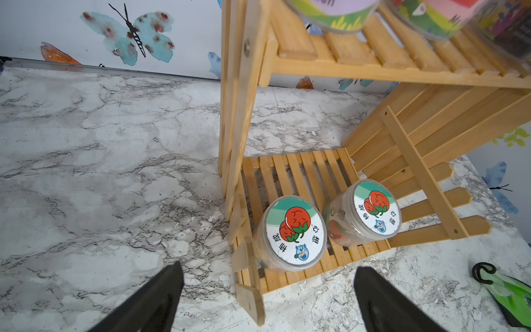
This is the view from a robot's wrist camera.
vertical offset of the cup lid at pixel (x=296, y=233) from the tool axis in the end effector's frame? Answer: In the end effector's frame, the vertical correction needed to align with the cup lid at pixel (x=296, y=233) is 7.7 cm down.
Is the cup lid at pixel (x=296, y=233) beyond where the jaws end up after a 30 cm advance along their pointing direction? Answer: No.
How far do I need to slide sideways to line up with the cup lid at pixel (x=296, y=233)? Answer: Roughly 3.3 cm to the right for the cup lid at pixel (x=296, y=233).
